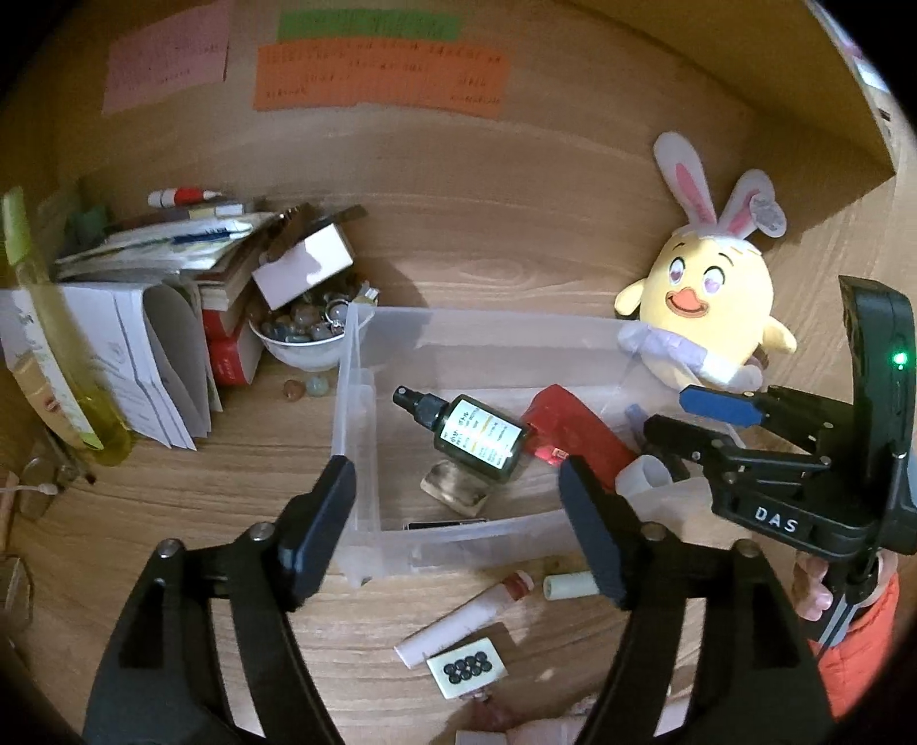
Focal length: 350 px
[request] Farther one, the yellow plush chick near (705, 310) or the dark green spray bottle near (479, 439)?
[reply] the yellow plush chick
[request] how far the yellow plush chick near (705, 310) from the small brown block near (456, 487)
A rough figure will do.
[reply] about 11 inches
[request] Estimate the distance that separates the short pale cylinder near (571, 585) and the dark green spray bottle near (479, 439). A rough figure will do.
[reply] about 4 inches
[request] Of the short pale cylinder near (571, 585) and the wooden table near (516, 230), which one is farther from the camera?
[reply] the wooden table
